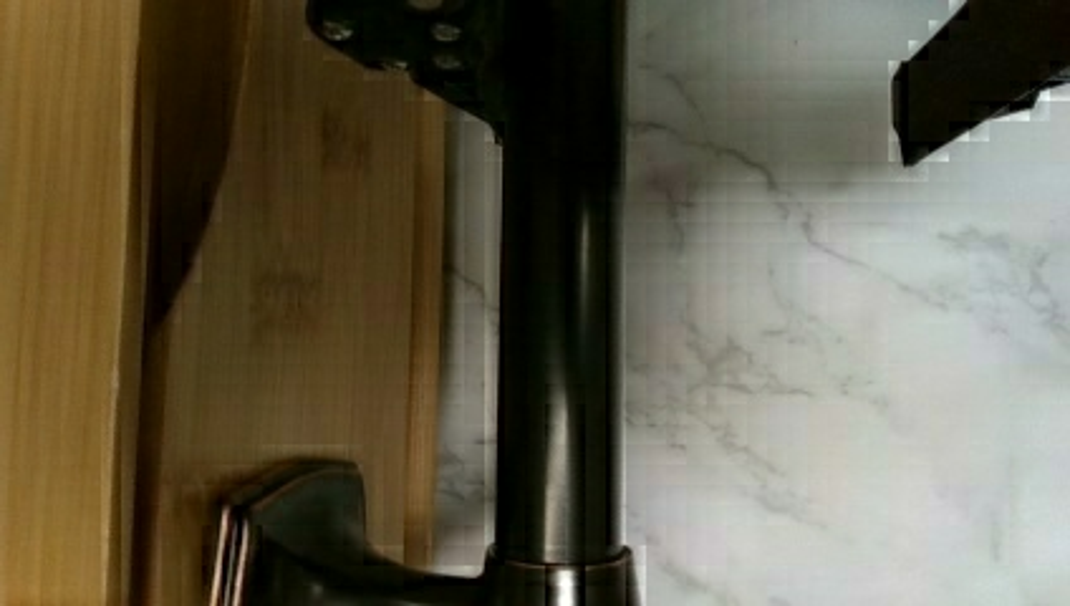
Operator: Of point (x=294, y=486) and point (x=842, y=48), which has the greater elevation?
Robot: Point (x=294, y=486) is higher.
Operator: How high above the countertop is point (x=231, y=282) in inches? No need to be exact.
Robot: Its height is 4 in.
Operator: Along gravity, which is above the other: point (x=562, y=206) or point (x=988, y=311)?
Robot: Point (x=562, y=206) is higher.
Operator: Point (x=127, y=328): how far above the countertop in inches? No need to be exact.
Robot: Its height is 5 in.
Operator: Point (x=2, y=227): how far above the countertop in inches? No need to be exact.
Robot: It's 5 in up.
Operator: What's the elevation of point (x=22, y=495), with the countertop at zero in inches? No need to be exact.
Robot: Its height is 5 in.
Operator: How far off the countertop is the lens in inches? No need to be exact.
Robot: It's 9 in up.
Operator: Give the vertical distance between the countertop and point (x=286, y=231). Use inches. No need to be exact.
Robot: Its height is 3 in.
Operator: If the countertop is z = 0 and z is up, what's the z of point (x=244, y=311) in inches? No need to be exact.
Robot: Its height is 4 in.
